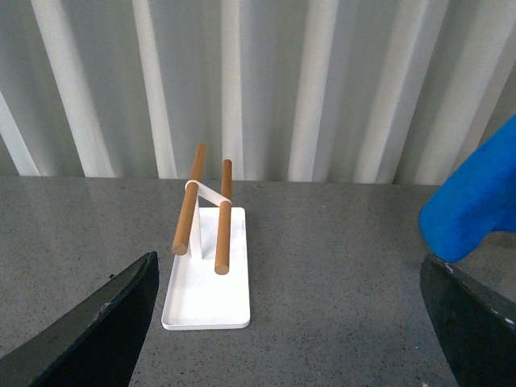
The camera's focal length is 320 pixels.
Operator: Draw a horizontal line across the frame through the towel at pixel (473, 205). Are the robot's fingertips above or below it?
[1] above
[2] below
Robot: 2
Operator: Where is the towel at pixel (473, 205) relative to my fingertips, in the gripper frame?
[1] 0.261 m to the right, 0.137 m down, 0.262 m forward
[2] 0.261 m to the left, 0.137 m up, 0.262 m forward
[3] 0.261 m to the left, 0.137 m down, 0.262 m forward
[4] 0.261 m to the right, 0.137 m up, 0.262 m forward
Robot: 1
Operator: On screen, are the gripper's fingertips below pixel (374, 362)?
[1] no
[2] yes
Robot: 1
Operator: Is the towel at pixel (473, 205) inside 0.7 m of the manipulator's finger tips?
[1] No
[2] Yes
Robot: 2
